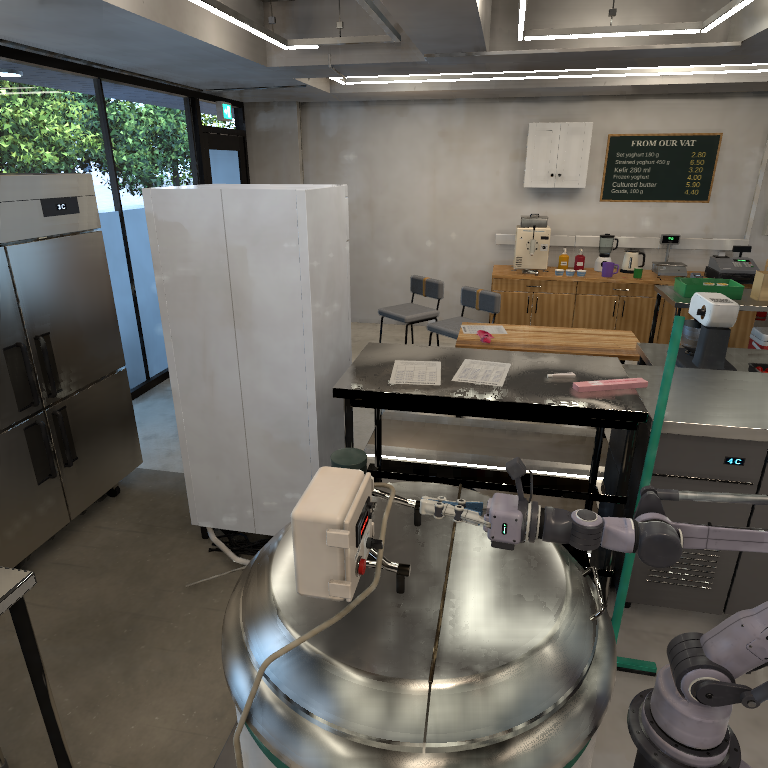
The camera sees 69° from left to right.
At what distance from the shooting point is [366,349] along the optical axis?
273.3cm

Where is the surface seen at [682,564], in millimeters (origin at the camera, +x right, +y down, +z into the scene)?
(1188, 719, 2236)

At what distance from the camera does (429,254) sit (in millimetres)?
6370

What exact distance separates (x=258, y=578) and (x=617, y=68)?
472.7cm

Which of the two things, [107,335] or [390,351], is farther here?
[107,335]

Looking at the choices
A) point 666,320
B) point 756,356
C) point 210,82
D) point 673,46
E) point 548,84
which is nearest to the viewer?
point 756,356

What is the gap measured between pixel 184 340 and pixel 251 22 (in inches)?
73.61

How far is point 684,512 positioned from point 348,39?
3.222m

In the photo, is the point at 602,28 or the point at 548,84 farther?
the point at 548,84

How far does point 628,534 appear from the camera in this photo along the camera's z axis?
81.7 centimetres

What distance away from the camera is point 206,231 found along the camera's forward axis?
2253 mm

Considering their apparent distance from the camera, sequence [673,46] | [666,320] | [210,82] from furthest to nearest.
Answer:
[666,320] → [210,82] → [673,46]

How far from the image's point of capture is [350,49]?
374.9 cm

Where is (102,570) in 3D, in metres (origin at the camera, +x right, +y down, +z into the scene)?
(-1.332, 0.882, 2.657)

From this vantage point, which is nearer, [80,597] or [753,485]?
[753,485]

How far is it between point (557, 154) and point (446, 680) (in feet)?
18.554

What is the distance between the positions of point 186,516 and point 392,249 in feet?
13.867

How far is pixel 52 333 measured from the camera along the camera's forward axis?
2613mm

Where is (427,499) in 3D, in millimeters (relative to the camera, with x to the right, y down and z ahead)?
(70, 187, 910)

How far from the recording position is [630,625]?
2337mm

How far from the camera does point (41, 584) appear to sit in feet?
8.428

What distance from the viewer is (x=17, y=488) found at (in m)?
2.483

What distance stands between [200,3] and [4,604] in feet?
8.411
